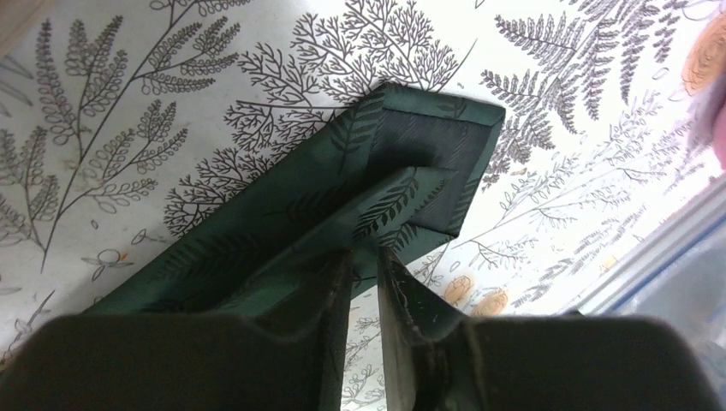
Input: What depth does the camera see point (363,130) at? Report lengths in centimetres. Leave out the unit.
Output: 12.2
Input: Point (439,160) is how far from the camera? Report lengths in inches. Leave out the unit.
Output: 5.5
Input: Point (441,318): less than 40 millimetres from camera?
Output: No.
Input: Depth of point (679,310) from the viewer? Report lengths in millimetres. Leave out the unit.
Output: 390
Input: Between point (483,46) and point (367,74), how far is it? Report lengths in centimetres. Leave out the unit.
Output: 4.4
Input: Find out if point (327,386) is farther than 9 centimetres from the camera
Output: No.
